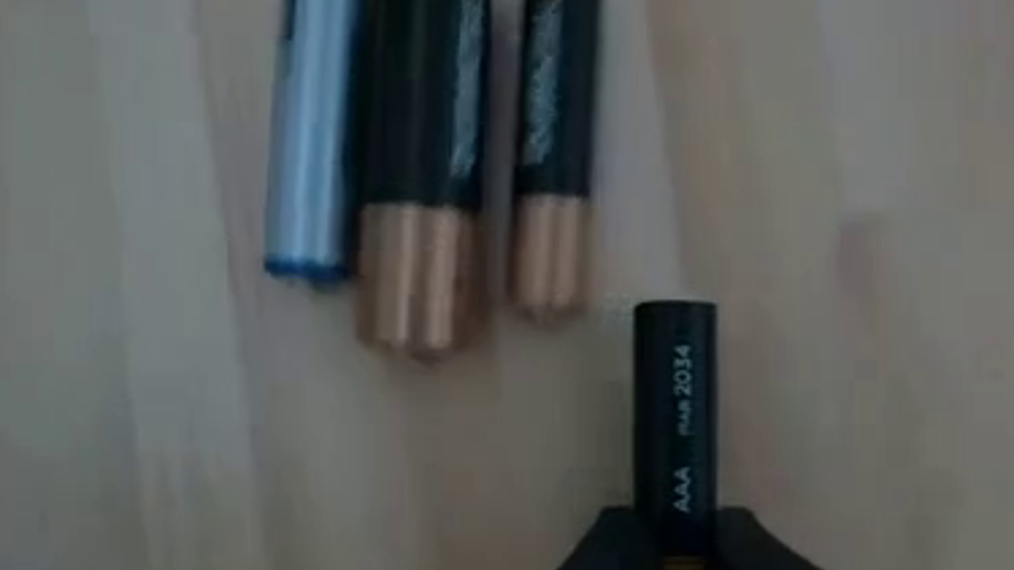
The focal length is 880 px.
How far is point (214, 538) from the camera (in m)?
0.11
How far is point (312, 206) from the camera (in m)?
0.10
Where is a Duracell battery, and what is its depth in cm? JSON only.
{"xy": [420, 220], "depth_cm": 10.2}
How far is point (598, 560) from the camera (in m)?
0.09
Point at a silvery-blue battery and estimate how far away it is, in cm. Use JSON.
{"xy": [312, 179], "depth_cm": 10.4}
